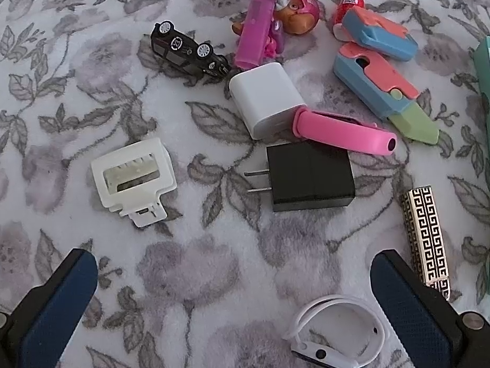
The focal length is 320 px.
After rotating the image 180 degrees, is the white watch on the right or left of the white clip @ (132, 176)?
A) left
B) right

A

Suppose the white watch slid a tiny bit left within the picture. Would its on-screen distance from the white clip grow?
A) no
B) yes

A

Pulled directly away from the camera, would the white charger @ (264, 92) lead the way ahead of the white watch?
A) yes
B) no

A

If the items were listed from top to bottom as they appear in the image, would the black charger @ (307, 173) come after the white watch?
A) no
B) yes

A

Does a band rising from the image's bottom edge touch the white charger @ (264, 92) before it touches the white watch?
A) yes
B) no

B

